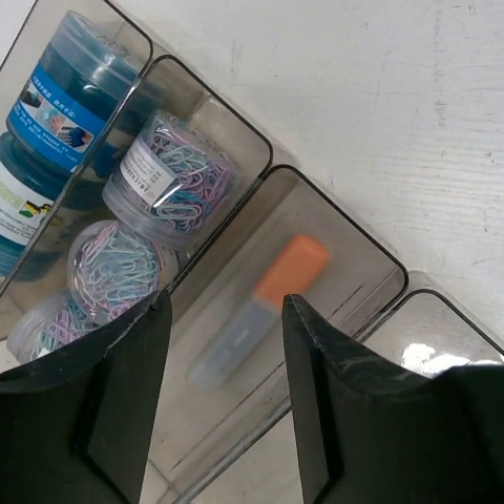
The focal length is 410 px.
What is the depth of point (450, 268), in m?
0.215
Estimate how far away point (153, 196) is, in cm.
20.4
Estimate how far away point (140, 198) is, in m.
0.205
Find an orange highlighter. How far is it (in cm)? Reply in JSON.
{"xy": [302, 259], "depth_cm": 22.1}
